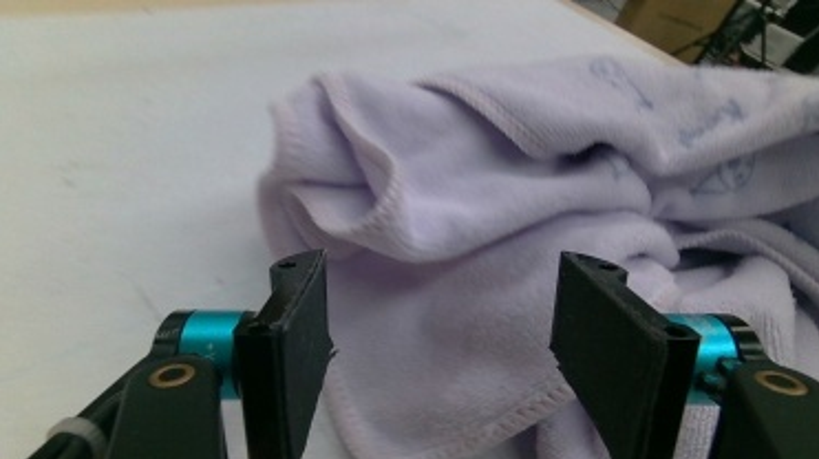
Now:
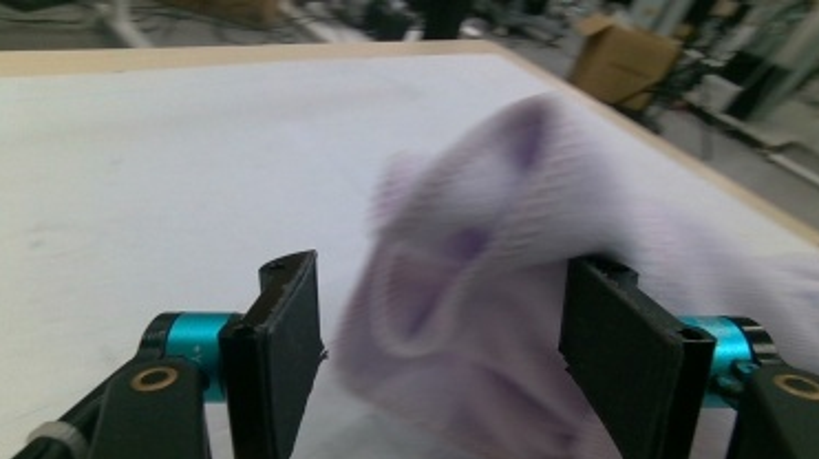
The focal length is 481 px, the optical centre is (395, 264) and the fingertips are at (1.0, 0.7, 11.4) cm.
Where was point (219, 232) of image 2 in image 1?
[255, 174]
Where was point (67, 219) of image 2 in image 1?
[99, 158]
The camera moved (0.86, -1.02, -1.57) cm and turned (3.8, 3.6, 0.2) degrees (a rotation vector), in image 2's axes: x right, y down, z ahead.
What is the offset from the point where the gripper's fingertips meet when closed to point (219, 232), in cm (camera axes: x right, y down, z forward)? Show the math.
Match in image 1: (255, 174)
Lens distortion: small
Corrected for the turn = (255, 174) rotated by (-3.8, -3.6, -0.2) degrees = (223, 206)
Parallax in y = 206 − 232 = -26 px
Pixels from centre = 206 − 264 = -58 px
Depth = (focal length × move down − pixels from centre × move ahead) ÷ parallax = (481 × (-1.02) − (-58) × (-1.57)) ÷ (-26) = (-490.62 − 91.06) ÷ (-26) = -581.68 ÷ (-26) = 22.4 cm
Right of the camera = (x − centre x) × depth ÷ focal length = (219 − 395) × 22.4 ÷ 481 = -8.2 cm
Down from the camera = (y − centre y) × depth ÷ focal length = (232 − 264) × 22.4 ÷ 481 = -1.5 cm
Offset = (right, down, depth) − fingertips = (-8.2, -1.5, 22.4) − (1.0, 0.7, 11.4) = (-9.2, -2.2, 11.0) cm
Between the fingers? no
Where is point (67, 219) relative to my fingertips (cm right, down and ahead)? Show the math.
Match in image 1: (99, 158)
Lens distortion: small
Corrected for the turn = (99, 158) rotated by (-3.8, -3.6, -0.2) degrees = (59, 188)
Parallax in y = 188 − 219 = -31 px
Pixels from centre = 188 − 264 = -76 px
Depth = (focal length × move down − pixels from centre × move ahead) ÷ parallax = (481 × (-1.02) − (-76) × (-1.57)) ÷ (-31) = (-490.62 − 119.32) ÷ (-31) = -609.94 ÷ (-31) = 19.7 cm
Right of the camera ≈ -13.6 cm
Down from the camera ≈ -1.9 cm
Offset = (right, down, depth) − fingertips = (-13.6, -1.9, 19.7) − (1.0, 0.7, 11.4) = (-14.6, -2.6, 8.3) cm
Between the fingers? no
